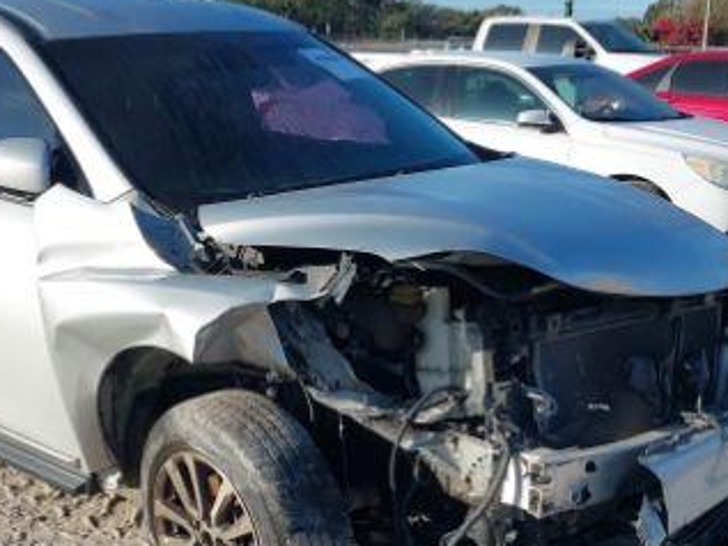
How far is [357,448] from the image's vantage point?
12.5 ft

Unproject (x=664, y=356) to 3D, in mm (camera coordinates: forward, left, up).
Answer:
(3986, -932, -264)

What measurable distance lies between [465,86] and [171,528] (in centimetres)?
735

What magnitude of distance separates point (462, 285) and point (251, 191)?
900mm

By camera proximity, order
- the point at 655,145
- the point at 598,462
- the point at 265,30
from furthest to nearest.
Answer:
the point at 655,145 > the point at 265,30 > the point at 598,462

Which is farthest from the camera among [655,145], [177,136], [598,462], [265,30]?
[655,145]

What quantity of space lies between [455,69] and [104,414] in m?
7.30

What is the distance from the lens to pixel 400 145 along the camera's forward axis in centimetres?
491

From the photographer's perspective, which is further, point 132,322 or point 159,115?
point 159,115

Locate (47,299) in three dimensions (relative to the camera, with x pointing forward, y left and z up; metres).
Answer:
(3.94, 1.01, -0.08)

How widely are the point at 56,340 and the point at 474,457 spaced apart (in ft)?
4.63

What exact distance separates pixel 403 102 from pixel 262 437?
2231 millimetres

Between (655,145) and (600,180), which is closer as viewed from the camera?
(600,180)

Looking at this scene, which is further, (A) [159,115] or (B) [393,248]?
(A) [159,115]

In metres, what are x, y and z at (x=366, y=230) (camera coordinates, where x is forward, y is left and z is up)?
(3.62, 0.00, 0.12)

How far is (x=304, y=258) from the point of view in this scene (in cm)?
384

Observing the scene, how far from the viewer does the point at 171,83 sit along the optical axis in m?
4.51

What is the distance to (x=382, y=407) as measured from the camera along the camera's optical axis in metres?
3.55

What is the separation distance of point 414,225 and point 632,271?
2.15 ft

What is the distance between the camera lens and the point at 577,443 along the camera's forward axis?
3.55m

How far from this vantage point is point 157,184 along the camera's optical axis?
408 centimetres

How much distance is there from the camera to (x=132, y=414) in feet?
13.2

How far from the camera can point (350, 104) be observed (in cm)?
504
